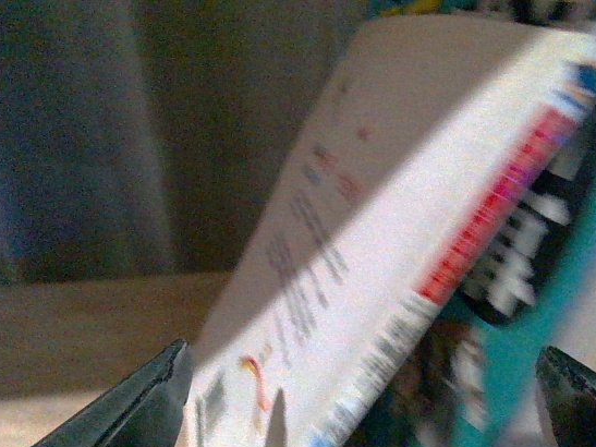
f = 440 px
| measured fingertip distance to the thin white paperback seen at (413,252) | 2.8 cm |
